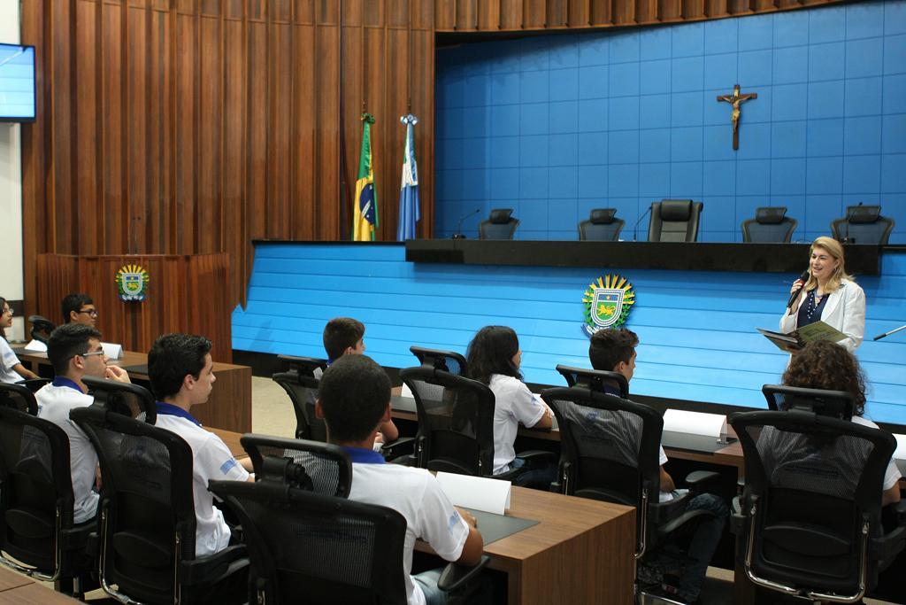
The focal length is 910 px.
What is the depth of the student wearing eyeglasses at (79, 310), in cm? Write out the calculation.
Opposite edges: (61, 311), (97, 311)
Actual size across the view ≈ 22.5 cm
Size in pixels = 97 - 61 = 36 px
Distance = focal length · actual size / size in pixels = 910 · 22.5 / 36 = 568.8 cm
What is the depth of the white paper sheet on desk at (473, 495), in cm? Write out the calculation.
Opposite edges: (435, 477), (511, 487)
Actual size across the view ≈ 21.1 cm
Size in pixels = √((511 - 435)² + (487 - 477)²) = 77 px
Distance = focal length · actual size / size in pixels = 910 · 21.1 / 77 = 249.4 cm
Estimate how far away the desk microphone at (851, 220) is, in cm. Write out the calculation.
Opposite edges: (858, 202), (849, 242)
Actual size across the view ≈ 33.8 cm
Size in pixels = √((858 - 849)² + (242 - 202)²) = 41 px
Distance = focal length · actual size / size in pixels = 910 · 33.8 / 41 = 750.2 cm
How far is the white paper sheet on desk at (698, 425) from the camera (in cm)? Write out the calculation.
Opposite edges: (663, 420), (726, 427)
Actual size across the view ≈ 25.3 cm
Size in pixels = √((726 - 663)² + (427 - 420)²) = 63 px
Distance = focal length · actual size / size in pixels = 910 · 25.3 / 63 = 365.4 cm
